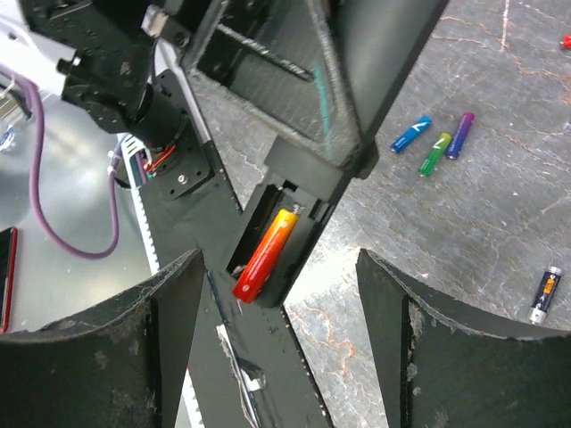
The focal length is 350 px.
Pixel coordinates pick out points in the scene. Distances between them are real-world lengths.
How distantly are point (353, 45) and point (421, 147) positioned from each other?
8.35 inches

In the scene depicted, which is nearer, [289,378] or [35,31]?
[35,31]

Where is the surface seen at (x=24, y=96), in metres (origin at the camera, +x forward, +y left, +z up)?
(0.621, 0.467, 0.212)

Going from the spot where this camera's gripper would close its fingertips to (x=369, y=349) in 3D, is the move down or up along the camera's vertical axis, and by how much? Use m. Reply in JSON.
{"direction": "down", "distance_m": 0.094}

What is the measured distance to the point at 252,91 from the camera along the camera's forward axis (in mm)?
150

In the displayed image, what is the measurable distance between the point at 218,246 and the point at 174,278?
0.266m

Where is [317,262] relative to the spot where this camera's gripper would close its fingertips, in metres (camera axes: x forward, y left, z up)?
(0.178, -0.033, -0.027)

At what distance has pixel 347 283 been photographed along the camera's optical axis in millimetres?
310

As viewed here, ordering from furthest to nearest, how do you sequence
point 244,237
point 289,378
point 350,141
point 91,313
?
point 289,378
point 244,237
point 350,141
point 91,313

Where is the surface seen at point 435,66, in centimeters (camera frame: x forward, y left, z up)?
(33.7, -14.8, 14.5)

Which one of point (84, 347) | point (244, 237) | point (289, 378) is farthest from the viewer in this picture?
point (289, 378)

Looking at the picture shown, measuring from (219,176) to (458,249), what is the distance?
0.257 metres

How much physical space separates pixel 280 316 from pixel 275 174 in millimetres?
207

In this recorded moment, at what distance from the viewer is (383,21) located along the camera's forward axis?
0.126 meters

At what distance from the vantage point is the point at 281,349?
12.41 inches

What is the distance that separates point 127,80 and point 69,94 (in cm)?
5.6

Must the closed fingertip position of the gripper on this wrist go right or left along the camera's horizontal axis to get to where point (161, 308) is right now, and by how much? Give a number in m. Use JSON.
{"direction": "left", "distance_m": 0.032}

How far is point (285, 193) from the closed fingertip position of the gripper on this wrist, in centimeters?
2.8

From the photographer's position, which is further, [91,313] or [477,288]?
[477,288]

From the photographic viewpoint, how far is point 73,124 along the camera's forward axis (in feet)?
1.824

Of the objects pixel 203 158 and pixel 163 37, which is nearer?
pixel 163 37

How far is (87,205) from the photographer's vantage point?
0.482 meters

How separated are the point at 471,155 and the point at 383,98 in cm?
21.1

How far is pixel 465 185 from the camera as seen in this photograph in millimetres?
295

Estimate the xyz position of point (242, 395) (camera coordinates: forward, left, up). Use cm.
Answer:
(31.3, 3.8, -16.4)

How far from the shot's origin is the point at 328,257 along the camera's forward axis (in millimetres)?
324

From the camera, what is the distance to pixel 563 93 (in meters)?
0.285
